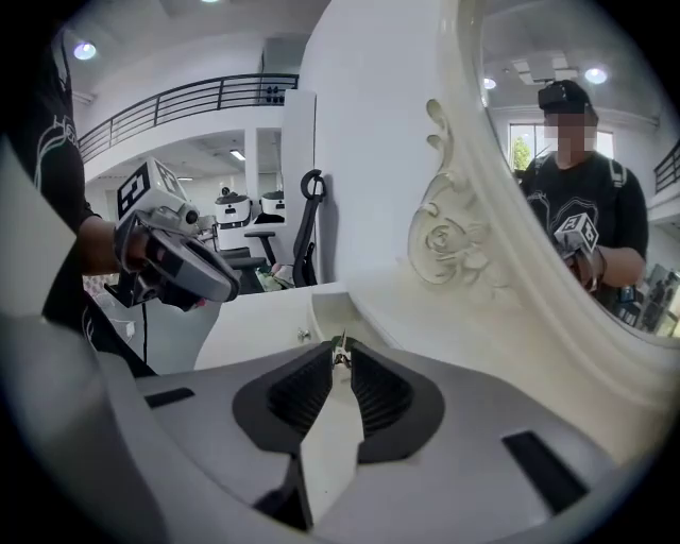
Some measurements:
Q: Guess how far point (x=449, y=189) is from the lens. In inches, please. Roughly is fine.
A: 8
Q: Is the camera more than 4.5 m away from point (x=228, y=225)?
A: No.
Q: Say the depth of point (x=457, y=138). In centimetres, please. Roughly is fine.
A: 16
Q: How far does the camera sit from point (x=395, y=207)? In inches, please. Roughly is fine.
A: 15
